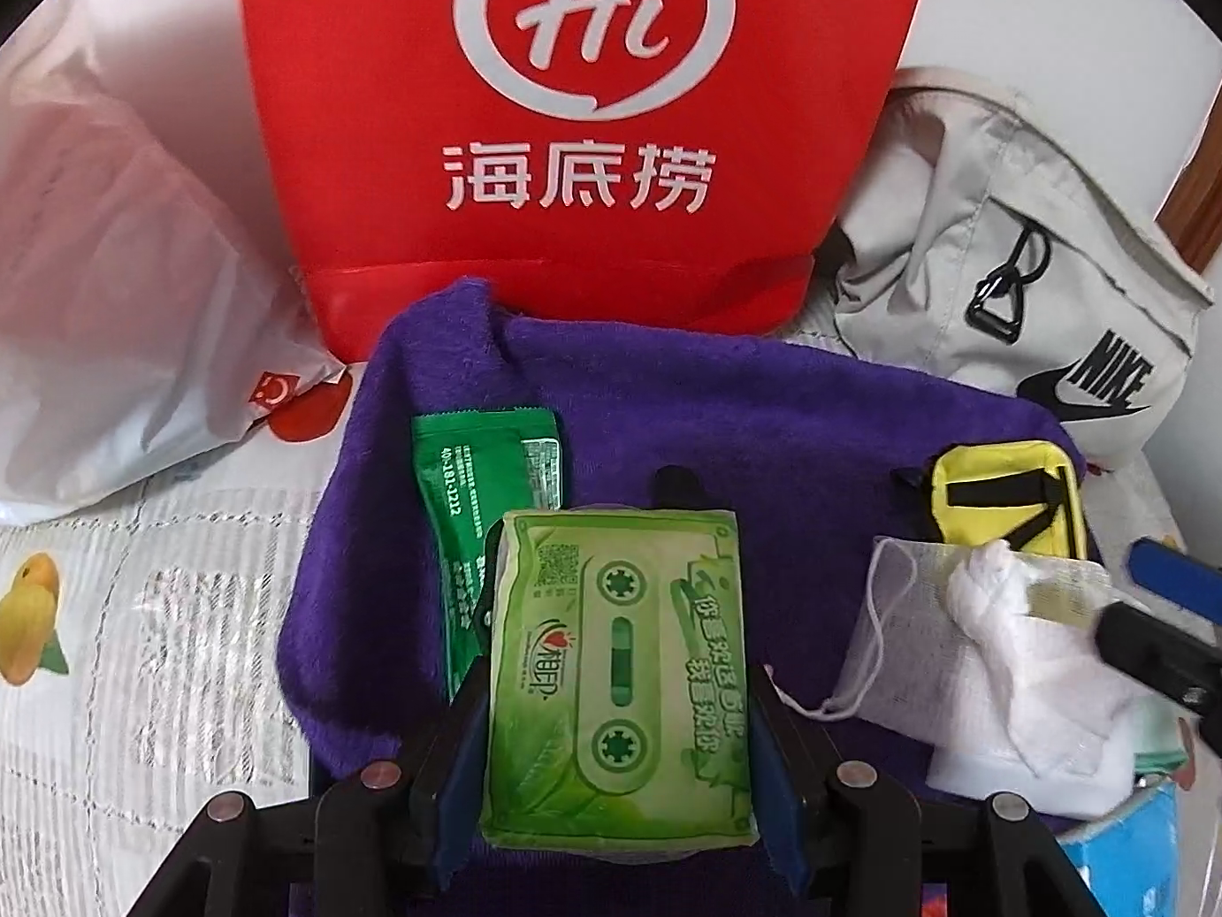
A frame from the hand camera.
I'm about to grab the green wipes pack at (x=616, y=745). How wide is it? 0.049 metres
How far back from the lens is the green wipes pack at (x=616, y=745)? 0.094 metres
